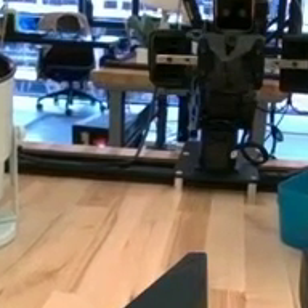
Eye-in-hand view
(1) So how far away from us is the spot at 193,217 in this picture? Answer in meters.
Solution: 0.654 m.
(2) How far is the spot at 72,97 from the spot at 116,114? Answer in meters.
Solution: 2.086 m.
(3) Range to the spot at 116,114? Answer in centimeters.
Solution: 216.2 cm.
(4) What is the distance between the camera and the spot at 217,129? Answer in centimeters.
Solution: 75.5 cm.
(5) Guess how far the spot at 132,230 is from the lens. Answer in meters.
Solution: 0.612 m.
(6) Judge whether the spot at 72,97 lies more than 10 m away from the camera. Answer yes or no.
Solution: No.
